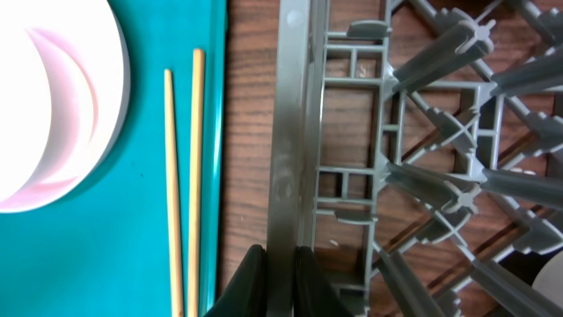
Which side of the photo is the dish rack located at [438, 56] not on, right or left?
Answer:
left
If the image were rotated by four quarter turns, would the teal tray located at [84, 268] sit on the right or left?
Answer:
left
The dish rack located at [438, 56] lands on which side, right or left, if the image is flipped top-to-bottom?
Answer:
right
